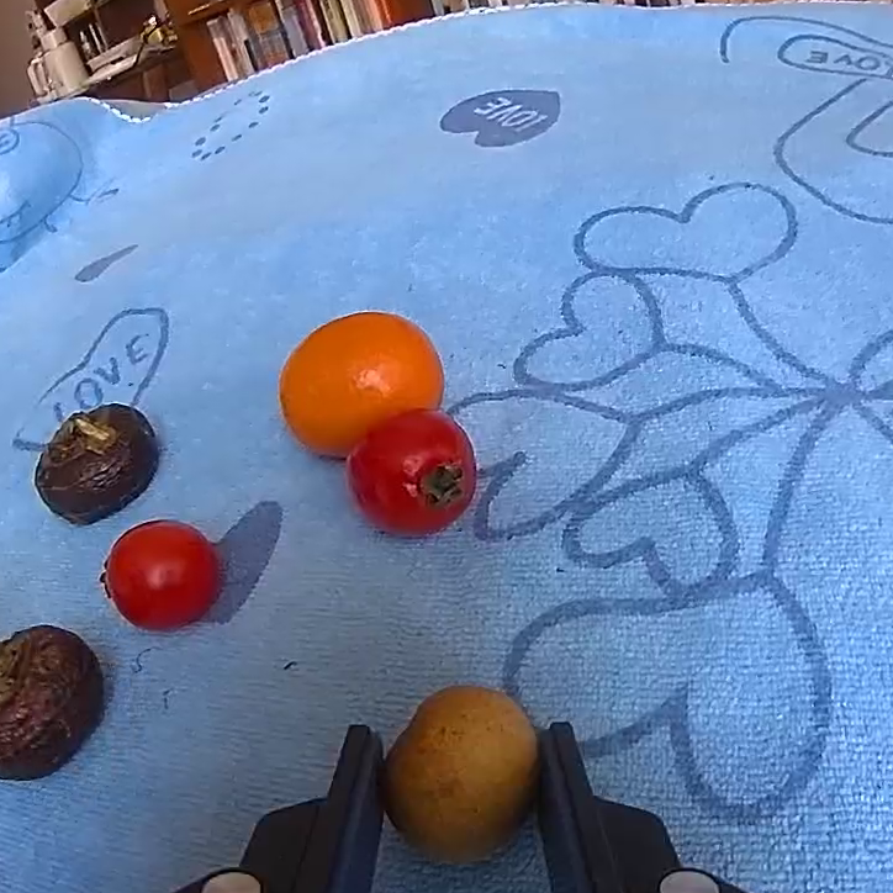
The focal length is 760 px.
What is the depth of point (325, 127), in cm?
38.4
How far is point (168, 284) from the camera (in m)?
0.295
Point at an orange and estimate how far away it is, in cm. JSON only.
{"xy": [359, 371], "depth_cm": 17.8}
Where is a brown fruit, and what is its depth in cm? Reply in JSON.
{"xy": [463, 761], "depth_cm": 10.9}
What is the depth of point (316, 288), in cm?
26.0
